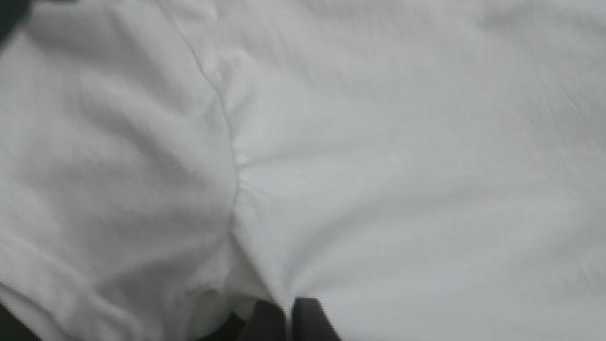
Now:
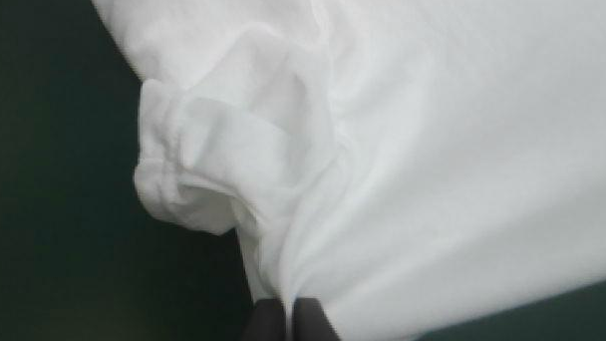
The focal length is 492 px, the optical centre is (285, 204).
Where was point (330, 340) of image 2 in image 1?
on the gripper
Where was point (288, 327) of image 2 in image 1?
on the gripper
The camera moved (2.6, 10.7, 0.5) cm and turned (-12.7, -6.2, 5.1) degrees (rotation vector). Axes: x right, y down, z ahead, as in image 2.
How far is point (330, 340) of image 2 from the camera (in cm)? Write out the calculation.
Match in image 1: it moves with the camera, so can't triangulate
Depth by eye ~ 9.4 cm
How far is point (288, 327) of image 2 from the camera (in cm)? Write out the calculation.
Match in image 1: it moves with the camera, so can't triangulate
Depth by eye ~ 10.3 cm
